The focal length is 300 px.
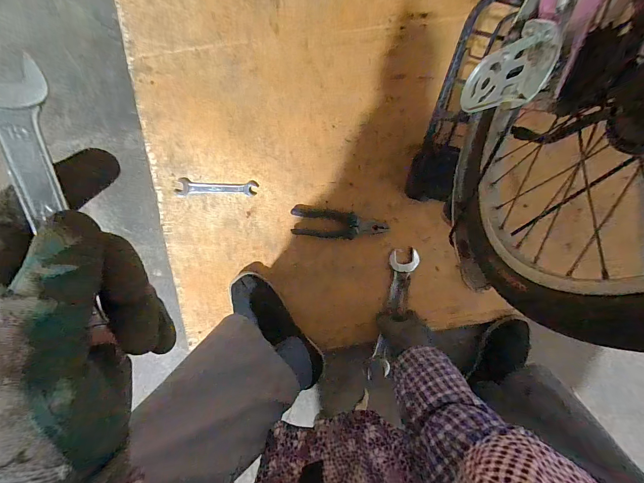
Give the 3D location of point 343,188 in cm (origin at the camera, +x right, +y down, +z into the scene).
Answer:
(4.4, -10.8, 62.3)

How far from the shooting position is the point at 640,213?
23.5 centimetres

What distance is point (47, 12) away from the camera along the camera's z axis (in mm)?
584

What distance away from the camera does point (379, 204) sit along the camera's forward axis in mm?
629

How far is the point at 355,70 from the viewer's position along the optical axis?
602 millimetres

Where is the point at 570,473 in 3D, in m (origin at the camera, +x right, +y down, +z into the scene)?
(0.192, 0.179, 0.236)

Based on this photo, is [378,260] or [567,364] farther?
[567,364]

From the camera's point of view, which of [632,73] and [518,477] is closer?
[518,477]

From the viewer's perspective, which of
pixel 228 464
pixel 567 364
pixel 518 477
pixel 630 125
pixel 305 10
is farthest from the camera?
pixel 567 364

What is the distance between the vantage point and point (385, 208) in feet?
2.063

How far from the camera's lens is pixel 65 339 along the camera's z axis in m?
0.119

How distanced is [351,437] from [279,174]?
512 millimetres

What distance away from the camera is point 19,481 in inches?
4.32

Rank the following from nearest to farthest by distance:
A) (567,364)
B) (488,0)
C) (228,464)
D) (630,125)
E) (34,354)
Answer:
(34,354), (630,125), (228,464), (488,0), (567,364)

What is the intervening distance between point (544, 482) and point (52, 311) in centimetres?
30.5

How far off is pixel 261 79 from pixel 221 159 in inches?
6.84

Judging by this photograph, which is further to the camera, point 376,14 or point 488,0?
point 376,14

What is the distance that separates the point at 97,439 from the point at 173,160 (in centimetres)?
56.3

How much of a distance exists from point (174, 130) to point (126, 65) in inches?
6.34

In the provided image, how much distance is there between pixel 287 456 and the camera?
1.585 feet

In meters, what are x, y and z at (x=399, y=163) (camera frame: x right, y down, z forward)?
(0.155, -0.156, 0.610)

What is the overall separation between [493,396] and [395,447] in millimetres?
254

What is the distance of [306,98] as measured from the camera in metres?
0.598
